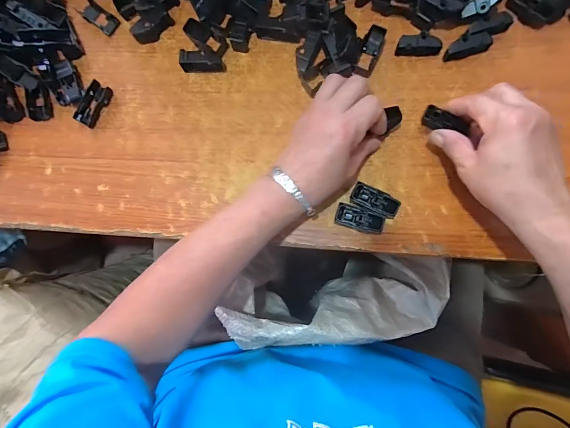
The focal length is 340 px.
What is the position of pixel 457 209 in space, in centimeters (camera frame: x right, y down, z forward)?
(18.1, -0.4, 36.5)

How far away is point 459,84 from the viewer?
38.1 cm

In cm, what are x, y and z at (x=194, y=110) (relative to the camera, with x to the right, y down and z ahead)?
(-10.8, -12.3, 40.0)

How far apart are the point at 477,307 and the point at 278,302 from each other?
0.28 metres

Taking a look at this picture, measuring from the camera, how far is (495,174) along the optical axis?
0.28m

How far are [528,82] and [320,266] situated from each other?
58.3cm

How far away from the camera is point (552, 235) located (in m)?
0.27

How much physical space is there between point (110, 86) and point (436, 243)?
42.0 centimetres

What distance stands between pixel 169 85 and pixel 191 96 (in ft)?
0.11

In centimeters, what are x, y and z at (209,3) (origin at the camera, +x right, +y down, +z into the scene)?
(-8.7, -24.0, 38.8)

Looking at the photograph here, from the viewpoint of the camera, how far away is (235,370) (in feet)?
1.03

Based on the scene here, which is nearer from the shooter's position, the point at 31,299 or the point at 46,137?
the point at 46,137

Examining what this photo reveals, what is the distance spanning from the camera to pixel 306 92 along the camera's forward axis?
15.33 inches

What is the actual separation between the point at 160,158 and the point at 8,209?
200 millimetres

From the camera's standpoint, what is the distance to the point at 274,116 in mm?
392

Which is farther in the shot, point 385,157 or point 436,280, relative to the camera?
point 436,280

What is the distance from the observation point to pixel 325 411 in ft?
0.88

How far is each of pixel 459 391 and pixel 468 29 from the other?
41.6 centimetres

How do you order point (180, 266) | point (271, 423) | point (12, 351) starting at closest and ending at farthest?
1. point (271, 423)
2. point (180, 266)
3. point (12, 351)

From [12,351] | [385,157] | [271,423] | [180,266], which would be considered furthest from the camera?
[12,351]

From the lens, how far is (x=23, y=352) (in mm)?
415

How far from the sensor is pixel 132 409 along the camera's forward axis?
222 millimetres
